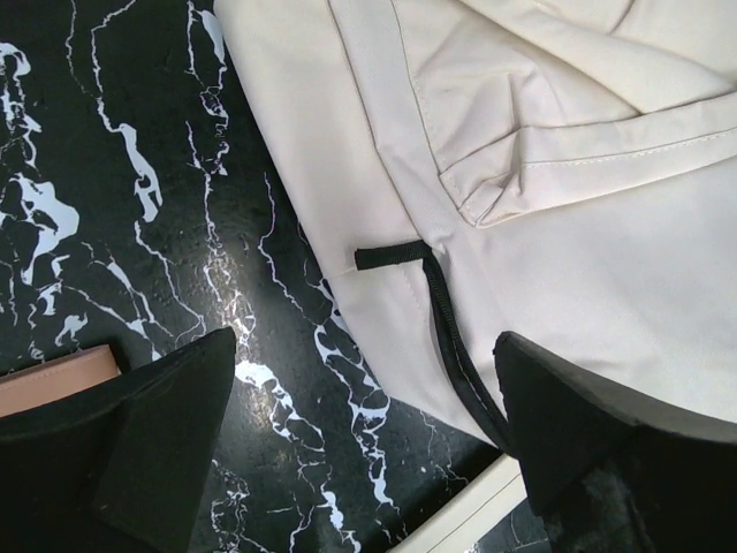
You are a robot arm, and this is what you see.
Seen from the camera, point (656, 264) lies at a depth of 260 millimetres.
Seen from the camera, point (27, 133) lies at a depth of 231 millimetres.
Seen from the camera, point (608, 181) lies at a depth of 252 millimetres.
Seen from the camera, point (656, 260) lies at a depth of 260 millimetres.
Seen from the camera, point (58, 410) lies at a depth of 78 millimetres.
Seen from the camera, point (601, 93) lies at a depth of 245 millimetres.
